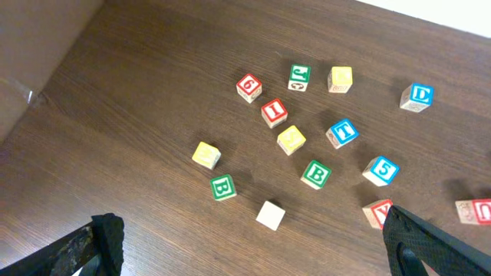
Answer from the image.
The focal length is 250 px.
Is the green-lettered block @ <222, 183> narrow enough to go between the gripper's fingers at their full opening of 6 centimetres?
yep

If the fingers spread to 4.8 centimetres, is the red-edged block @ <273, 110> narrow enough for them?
yep

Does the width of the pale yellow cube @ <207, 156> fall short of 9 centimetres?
yep

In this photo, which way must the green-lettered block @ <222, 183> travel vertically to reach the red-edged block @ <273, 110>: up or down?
up

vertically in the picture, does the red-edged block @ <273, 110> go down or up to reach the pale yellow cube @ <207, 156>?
down

